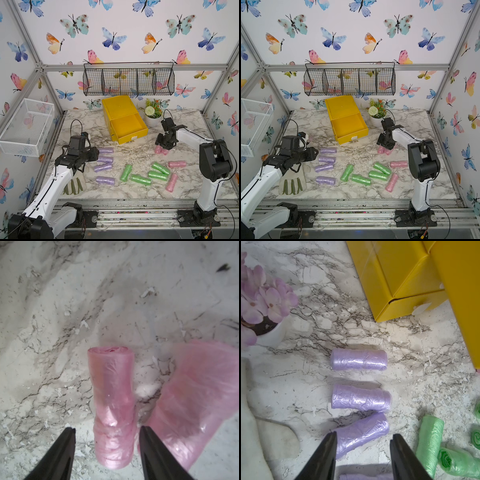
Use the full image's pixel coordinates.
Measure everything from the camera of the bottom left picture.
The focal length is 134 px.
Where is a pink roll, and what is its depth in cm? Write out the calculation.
Position in the image: (112, 402)
Endpoints: (95, 408), (135, 406)
Size in the image = √((135 − 95)² + (408 − 406)²) = 40 px
Actual size ≈ 3.5 cm
Distance = focal length × actual size / size in the image = 134 × 3.5 / 40 = 11.7 cm
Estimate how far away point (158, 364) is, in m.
0.118
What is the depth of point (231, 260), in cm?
9.0
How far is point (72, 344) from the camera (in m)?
0.137
